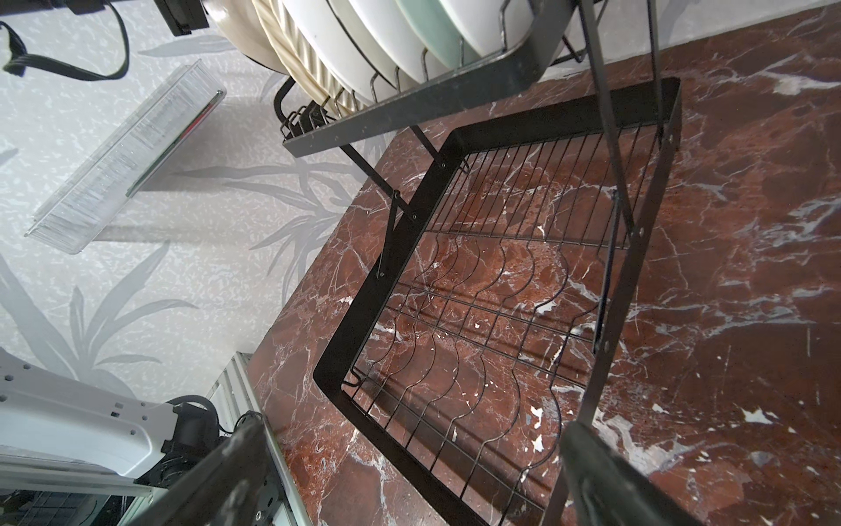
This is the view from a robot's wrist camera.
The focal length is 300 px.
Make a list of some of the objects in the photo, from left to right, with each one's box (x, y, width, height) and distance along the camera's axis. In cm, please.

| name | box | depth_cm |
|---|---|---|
| clear plastic wall holder | [25, 60, 201, 195] | 45.7 |
| white plate | [252, 0, 108, 114] | 21.6 |
| white plate | [273, 0, 123, 103] | 15.6 |
| black metal dish rack | [275, 0, 406, 525] | 35.0 |
| white plate | [328, 0, 89, 91] | 14.9 |
| white plate | [350, 0, 100, 83] | 13.6 |
| white plate | [396, 0, 83, 69] | 12.6 |

